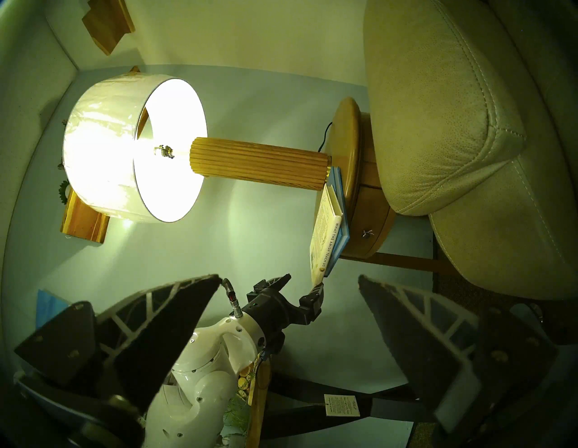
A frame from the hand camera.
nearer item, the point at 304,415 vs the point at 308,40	point at 304,415
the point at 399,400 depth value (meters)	0.605
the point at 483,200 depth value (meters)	0.172
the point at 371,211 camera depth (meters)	0.473
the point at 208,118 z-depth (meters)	1.138
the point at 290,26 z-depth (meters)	0.941
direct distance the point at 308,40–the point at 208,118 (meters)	0.656
